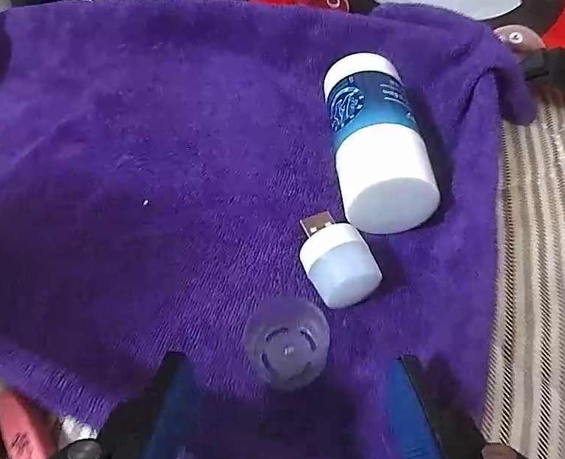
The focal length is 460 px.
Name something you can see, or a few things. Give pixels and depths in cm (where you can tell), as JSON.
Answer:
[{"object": "clear cap", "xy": [287, 344]}, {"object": "purple towel", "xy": [134, 159], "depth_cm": 21.3}]

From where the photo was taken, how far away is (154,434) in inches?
3.22

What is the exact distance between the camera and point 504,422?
0.138 meters

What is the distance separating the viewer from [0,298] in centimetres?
17.5

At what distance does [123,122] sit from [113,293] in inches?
3.98

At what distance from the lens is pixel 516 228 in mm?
184

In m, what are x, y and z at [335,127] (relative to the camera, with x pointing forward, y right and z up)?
(0.182, 0.022, 0.041)

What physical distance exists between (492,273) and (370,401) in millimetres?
58

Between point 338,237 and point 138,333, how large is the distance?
3.22 inches

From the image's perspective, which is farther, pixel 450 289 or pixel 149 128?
pixel 149 128

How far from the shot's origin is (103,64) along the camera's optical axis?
25.9 cm

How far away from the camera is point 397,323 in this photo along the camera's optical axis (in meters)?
0.158

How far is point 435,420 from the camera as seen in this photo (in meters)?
0.084

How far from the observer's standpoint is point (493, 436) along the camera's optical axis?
136 millimetres

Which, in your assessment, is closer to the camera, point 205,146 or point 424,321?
point 424,321

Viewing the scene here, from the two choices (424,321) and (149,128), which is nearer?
(424,321)

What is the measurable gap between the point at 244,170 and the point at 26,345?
0.120m

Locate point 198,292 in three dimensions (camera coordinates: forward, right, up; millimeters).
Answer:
(171, -32, -24)
